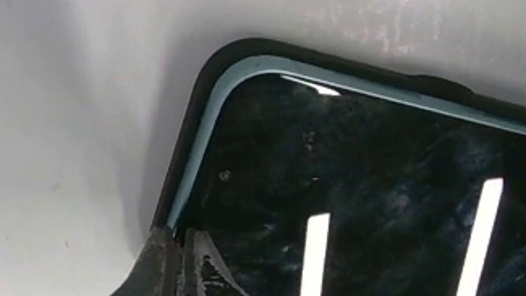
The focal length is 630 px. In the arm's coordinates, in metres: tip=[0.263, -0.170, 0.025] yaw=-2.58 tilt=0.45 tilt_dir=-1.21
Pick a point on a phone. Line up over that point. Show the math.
Phone: pixel (415, 214)
Spot straight below the gripper: (173, 214)
Error right in the picture ≈ 0.064 m
Error up in the picture ≈ -0.004 m
Picture right, in the arm's axes = (cos(yaw), sin(yaw)) = (cos(-2.58), sin(-2.58)) = (-0.846, -0.533)
Picture up, in the arm's axes = (-sin(yaw), cos(yaw)) = (0.533, -0.846)
Move = error right * picture right + error up * picture up = 0.064 * (-0.846, -0.533) + (-0.004) * (0.533, -0.846) = (-0.056, -0.031) m
Goal = tip + move = (0.263, -0.170) + (-0.056, -0.031) = (0.207, -0.201) m
Length of the move = sqrt((-0.056)^2 + (-0.031)^2) = 0.064 m
Lined up already (within 0.02 m)? 0.064 >= 0.02, so no
